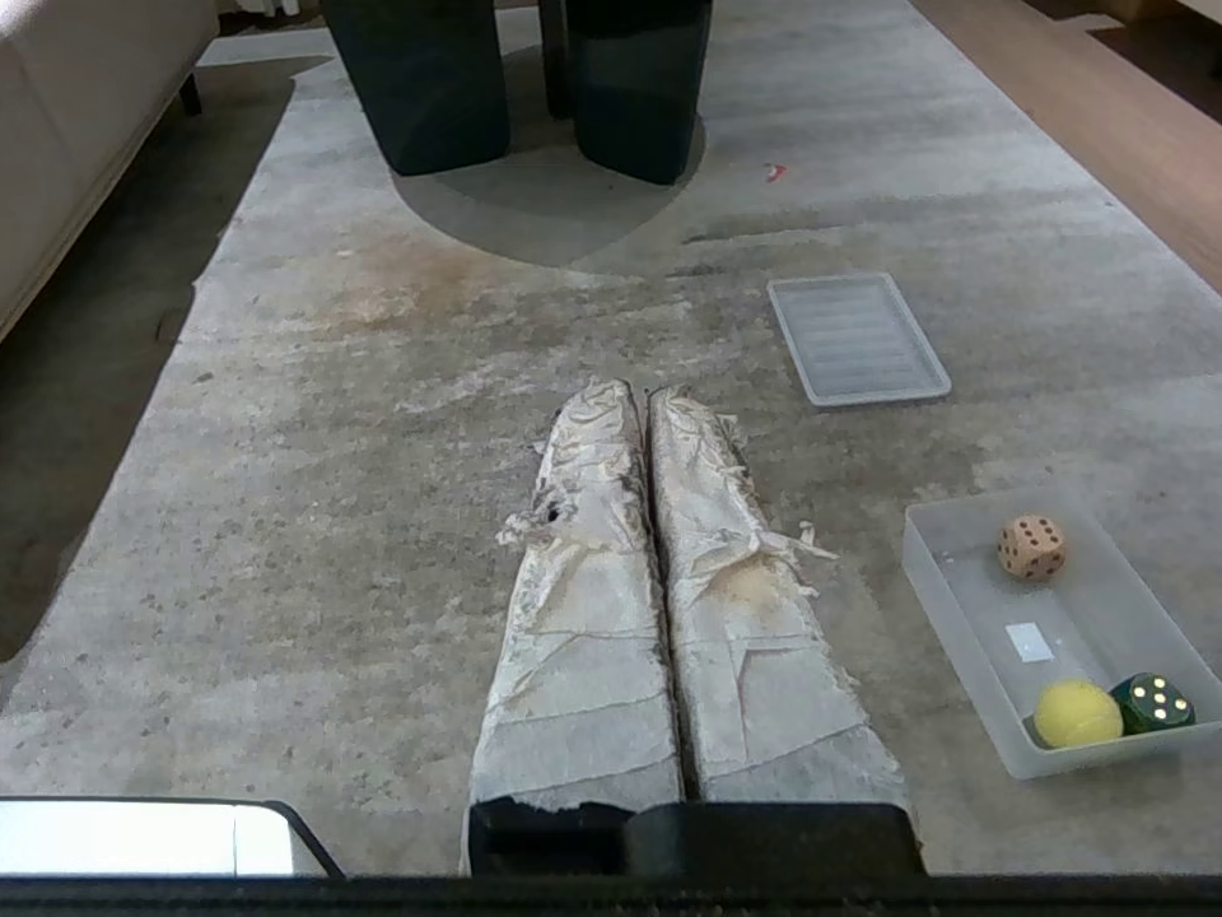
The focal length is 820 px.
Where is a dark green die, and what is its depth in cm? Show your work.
Position in the image: (1152, 702)
Endpoints: (1119, 708), (1186, 696)
Size in the image = √((1186 − 1119)² + (708 − 696)²) = 68 px
Actual size ≈ 5.5 cm
Distance = focal length × actual size / size in the image = 820 × 5.5 / 68 = 66.3 cm
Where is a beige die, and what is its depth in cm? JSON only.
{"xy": [1031, 547], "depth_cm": 81.7}
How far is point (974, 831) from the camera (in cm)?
68.5
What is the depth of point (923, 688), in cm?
77.5
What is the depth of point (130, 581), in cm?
94.0
